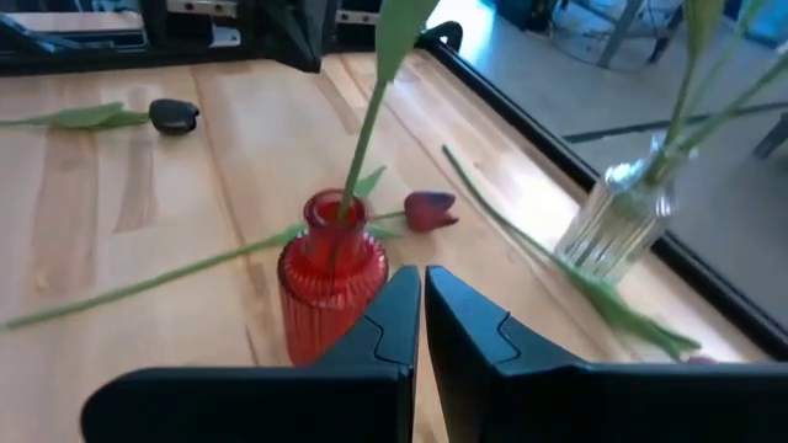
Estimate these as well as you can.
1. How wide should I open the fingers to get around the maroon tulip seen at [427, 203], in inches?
1.4
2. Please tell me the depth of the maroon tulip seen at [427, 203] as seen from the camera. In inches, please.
13.2
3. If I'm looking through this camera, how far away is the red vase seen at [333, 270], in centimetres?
19.2
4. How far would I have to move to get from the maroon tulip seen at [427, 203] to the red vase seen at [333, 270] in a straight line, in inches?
6.3
